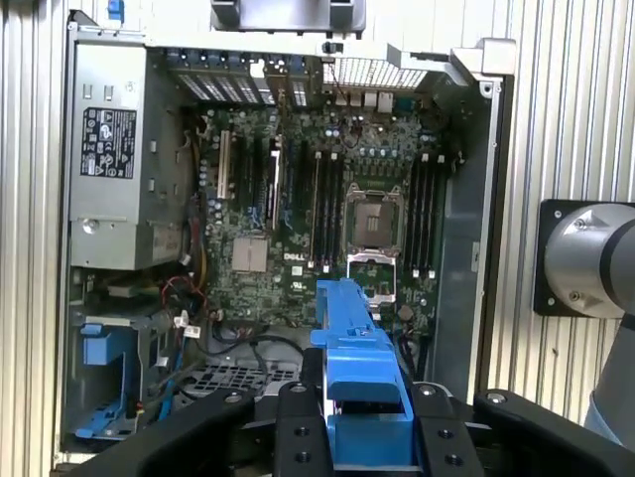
Query: Tell me by how much point x=198, y=386 is farther from the camera than the disk at x=355, y=348.
Result: 0.346 m
Query: What's the distance to the open computer case at x=476, y=199 from the camera position?
Result: 0.404 m
Query: Where along the depth axis is point x=229, y=24, counting from the camera?
Result: 0.516 m
